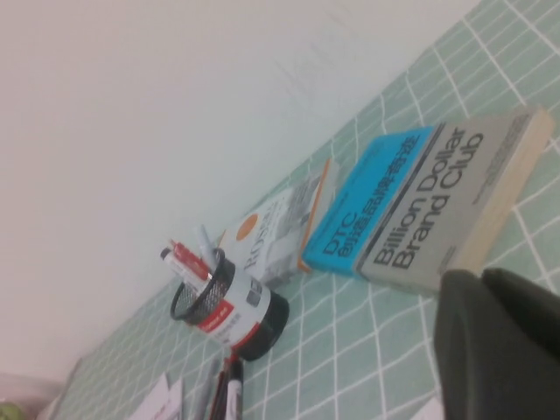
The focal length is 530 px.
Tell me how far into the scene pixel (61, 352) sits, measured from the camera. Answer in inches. 45.1in
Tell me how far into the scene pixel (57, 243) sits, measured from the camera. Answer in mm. 982mm
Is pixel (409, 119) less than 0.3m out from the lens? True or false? false
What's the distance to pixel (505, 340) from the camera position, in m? 0.074m
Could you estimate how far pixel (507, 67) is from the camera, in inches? 21.6in
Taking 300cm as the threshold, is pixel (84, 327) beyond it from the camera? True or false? false
